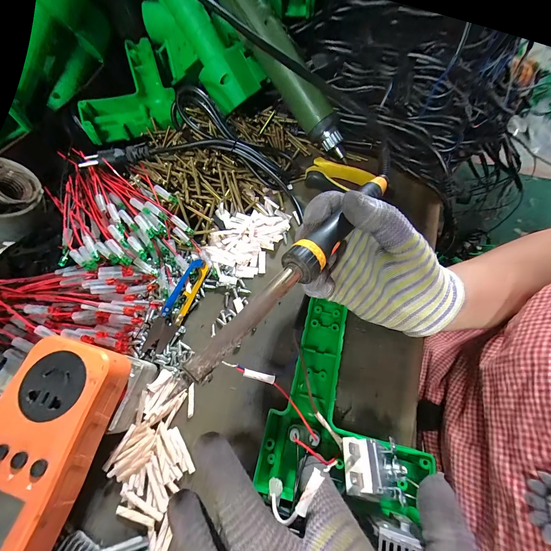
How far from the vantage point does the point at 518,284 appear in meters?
0.227

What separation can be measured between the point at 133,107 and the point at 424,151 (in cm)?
37.3

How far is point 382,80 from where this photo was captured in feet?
1.117

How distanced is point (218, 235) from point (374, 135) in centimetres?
23.0

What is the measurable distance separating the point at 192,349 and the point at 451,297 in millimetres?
221

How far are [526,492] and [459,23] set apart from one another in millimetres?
557

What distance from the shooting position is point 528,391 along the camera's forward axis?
6.98 inches

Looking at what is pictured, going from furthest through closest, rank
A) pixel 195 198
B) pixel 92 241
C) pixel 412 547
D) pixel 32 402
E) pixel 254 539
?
pixel 195 198
pixel 92 241
pixel 32 402
pixel 412 547
pixel 254 539

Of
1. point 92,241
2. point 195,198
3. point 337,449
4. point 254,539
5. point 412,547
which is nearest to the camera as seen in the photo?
point 254,539

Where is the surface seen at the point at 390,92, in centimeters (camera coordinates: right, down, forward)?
(15.0, -23.8, 34.3)

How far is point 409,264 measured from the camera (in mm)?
181

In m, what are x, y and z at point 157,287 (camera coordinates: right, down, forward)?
(-0.114, 0.012, 0.255)

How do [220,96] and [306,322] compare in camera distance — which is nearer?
[306,322]

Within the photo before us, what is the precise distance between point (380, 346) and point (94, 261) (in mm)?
273

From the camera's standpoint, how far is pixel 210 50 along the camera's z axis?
0.292m

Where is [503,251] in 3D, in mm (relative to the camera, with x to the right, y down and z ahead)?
(224, -23, 259)

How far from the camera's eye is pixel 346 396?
222 mm

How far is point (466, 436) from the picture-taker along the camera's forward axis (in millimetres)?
233

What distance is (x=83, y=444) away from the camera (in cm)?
16.7

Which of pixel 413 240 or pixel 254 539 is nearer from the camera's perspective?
pixel 254 539

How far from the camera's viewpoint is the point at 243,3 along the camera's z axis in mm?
276

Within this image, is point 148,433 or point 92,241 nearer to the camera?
point 148,433

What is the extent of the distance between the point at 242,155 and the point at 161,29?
0.222m
